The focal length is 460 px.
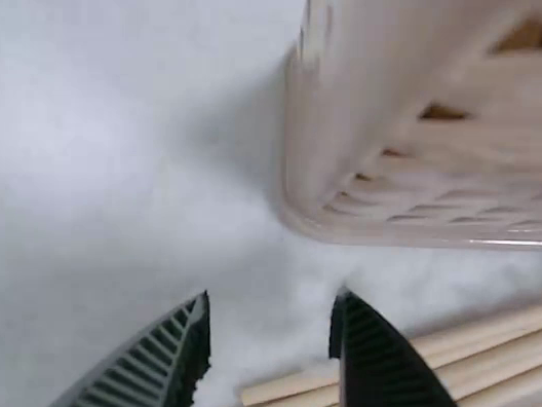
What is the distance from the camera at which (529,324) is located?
0.458 feet

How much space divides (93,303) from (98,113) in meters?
0.06

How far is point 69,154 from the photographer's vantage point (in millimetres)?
136

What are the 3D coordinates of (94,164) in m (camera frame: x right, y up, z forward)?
(-0.052, 0.011, 0.136)

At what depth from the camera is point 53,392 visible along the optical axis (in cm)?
13.8

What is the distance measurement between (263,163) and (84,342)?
0.247ft

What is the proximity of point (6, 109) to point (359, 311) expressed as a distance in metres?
0.12

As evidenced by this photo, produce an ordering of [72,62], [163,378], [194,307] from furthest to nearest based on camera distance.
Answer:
[72,62] → [194,307] → [163,378]

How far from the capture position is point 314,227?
0.14 metres

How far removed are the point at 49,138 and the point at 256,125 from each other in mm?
61

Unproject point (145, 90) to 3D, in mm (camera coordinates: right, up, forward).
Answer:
(-37, 33, 135)

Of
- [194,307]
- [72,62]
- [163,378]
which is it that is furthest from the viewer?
[72,62]

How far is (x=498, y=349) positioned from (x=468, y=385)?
1.4 centimetres

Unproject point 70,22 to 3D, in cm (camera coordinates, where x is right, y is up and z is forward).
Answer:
(-5.9, 5.4, 13.4)

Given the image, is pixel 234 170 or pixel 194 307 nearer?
pixel 194 307

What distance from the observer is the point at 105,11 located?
0.13m

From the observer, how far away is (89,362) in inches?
5.42

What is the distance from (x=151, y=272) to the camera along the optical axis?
13.7cm

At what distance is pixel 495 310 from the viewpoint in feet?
0.46

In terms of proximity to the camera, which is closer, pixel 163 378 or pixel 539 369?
pixel 163 378

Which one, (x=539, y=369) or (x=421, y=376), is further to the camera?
(x=539, y=369)

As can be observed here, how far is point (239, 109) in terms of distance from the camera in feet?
0.45
